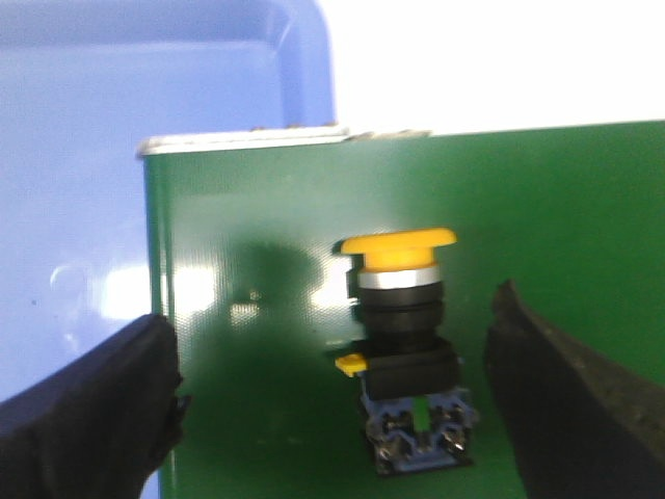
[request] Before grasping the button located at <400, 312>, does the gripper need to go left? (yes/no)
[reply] no
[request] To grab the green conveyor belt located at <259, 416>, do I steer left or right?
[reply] I'd say left.
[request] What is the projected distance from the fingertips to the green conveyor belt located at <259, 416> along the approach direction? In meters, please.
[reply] About 0.040 meters.
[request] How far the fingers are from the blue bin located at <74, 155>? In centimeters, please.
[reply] Around 18.4 centimeters to the blue bin located at <74, 155>.
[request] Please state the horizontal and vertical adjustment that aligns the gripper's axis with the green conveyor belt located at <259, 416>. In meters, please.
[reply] The in-plane displacement from the gripper axis to the green conveyor belt located at <259, 416> amounts to 0.023 meters left and 0.046 meters down.
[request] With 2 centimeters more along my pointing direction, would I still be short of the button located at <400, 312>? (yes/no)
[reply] yes
